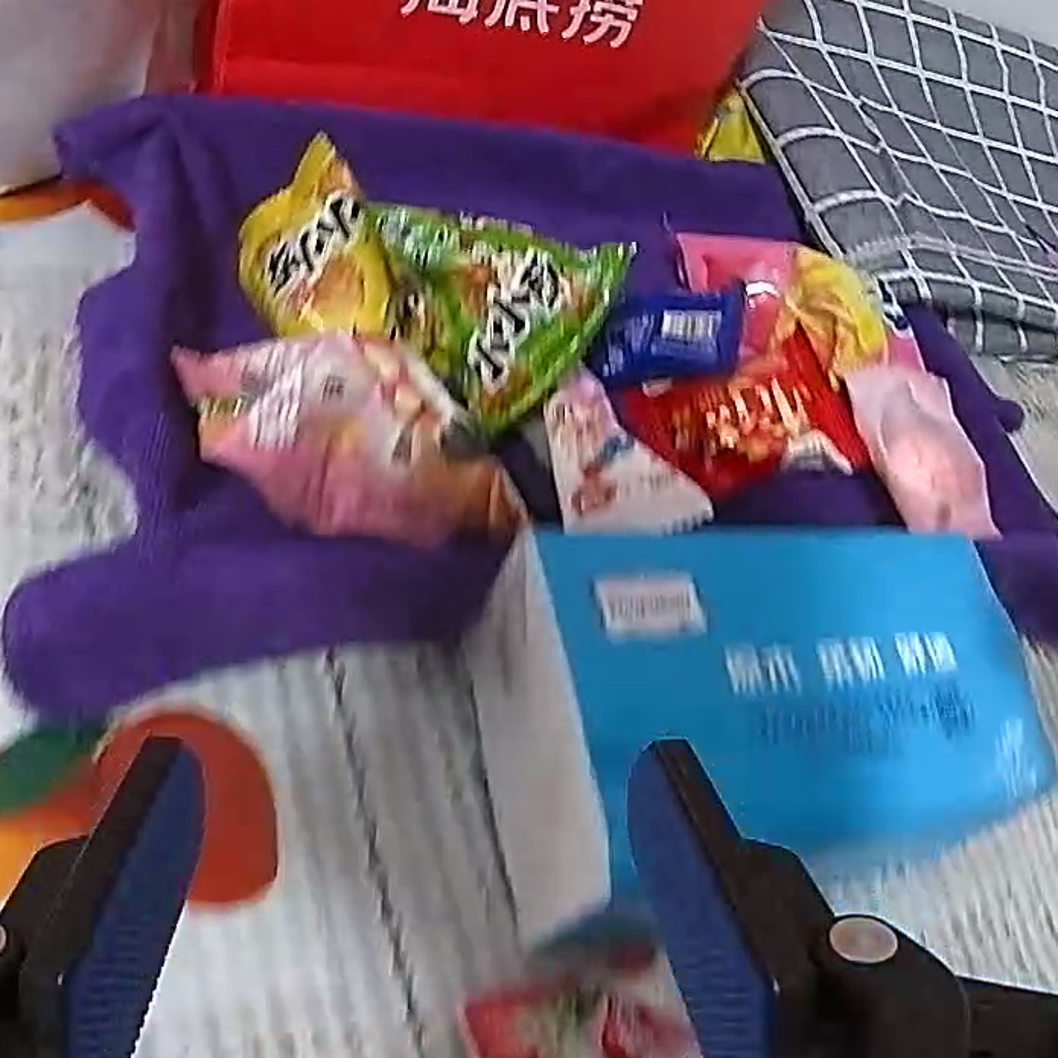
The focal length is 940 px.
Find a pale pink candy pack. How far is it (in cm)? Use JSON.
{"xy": [927, 452], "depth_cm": 28.7}
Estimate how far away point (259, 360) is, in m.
0.235
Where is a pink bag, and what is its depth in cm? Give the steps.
Position in the image: (341, 436)
Edges: (198, 417), (485, 451)
Apparent size = √((485 - 198)² + (451 - 417)²) = 289 px
Actual size ≈ 7.1 cm
Depth = focal length × actual size / apparent size = 940 × 7.1 / 289 = 23.1 cm
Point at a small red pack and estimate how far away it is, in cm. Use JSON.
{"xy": [746, 431], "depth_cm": 28.7}
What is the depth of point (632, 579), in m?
0.210
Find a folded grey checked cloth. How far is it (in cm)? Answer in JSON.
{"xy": [949, 146], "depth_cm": 43.9}
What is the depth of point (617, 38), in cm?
33.6
